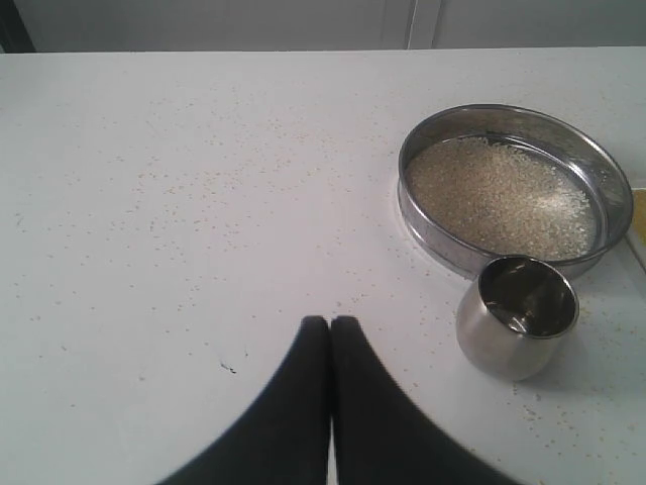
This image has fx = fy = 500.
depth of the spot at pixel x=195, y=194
~19.4 in
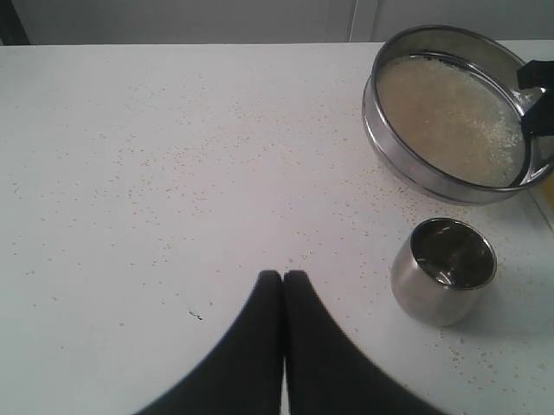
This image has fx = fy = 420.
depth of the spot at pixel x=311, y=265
~16.1 in
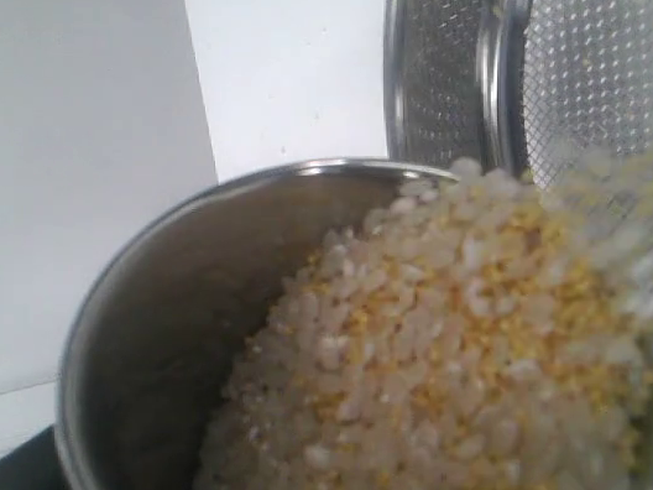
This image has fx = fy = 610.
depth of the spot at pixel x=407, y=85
~6.4 in
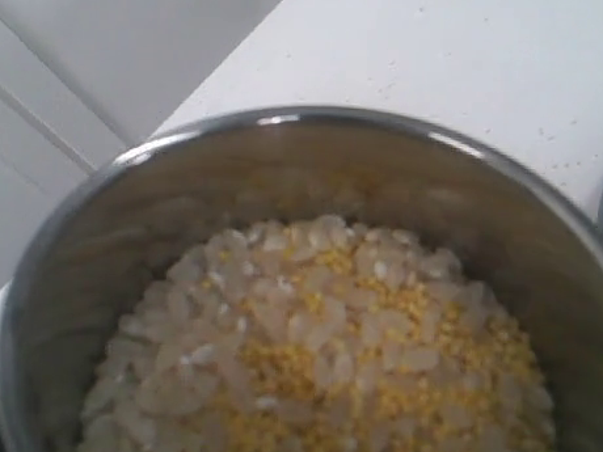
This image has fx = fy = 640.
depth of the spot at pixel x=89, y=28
~32.1 in
